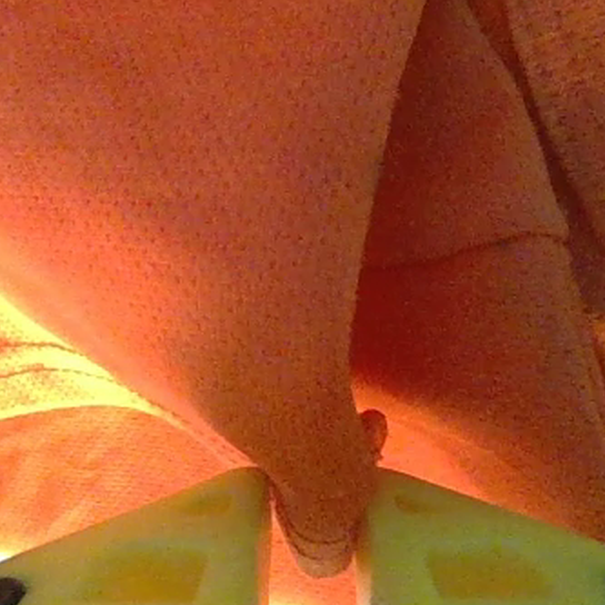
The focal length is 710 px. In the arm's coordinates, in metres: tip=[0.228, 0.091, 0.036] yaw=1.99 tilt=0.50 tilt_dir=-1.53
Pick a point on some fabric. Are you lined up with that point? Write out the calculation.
Fabric: at (166, 133)
Where the gripper would land: (311, 504)
Gap right in the picture ≈ -0.017 m
Gap up in the picture ≈ 0.048 m
Picture right, in the arm's axes = (cos(yaw), sin(yaw)) = (cos(1.99), sin(1.99)) = (-0.407, 0.913)
Picture up, in the arm's axes = (-sin(yaw), cos(yaw)) = (-0.913, -0.407)
Move = gap right × picture right + gap up × picture up = -0.017 × (-0.407, 0.913) + 0.048 × (-0.913, -0.407) = (-0.037, -0.035) m
Target = tip + move = (0.228, 0.091) + (-0.037, -0.035) = (0.191, 0.056) m
Distance to move = √((-0.037)² + (-0.035)²) = 0.051 m
Lined up (within 0.02 m)? 0.051 ≥ 0.02, so no
